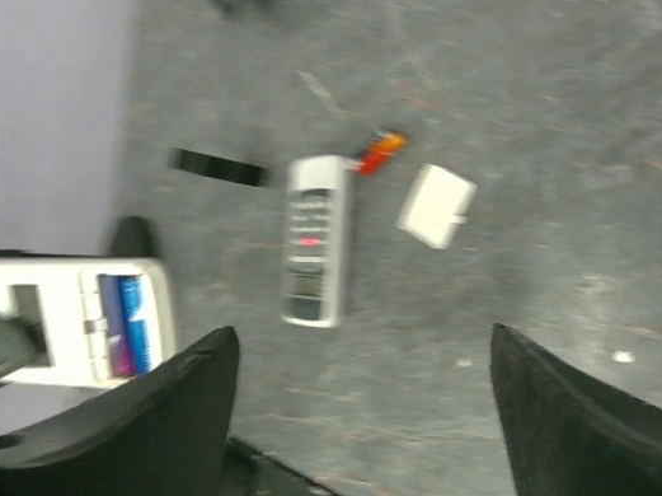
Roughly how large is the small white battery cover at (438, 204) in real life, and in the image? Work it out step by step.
Real span: about 5.0 cm
Endpoints: (420, 241), (454, 174)
Span in the image = sqrt((454 - 420)^2 + (241 - 174)^2) = 75 px
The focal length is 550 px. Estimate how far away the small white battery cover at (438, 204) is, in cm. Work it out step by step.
Depth = focal length * real span / span in the image = 550 * 5.0 / 75 = 36.7 cm
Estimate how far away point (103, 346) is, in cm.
22.3
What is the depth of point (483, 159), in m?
0.35
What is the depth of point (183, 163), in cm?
46.1
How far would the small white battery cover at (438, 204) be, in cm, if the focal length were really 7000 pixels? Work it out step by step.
Depth = focal length * real span / span in the image = 7000 * 5.0 / 75 = 466.7 cm
